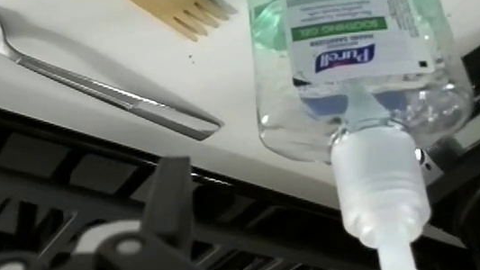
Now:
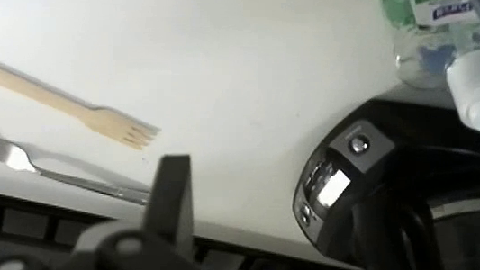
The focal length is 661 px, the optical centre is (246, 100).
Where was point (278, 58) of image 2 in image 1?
out of view
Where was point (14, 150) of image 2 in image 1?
out of view
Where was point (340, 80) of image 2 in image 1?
out of view
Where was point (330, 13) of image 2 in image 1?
out of view
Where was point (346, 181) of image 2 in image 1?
out of view
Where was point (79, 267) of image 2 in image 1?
on the gripper
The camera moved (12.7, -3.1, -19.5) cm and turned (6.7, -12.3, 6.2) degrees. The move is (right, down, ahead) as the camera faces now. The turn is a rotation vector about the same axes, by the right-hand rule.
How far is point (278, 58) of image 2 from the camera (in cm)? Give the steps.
Match in image 1: out of view, so can't triangulate
Estimated depth: about 46.0 cm
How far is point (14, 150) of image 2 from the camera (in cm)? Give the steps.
Match in image 1: out of view, so can't triangulate
Estimated depth: about 52.2 cm
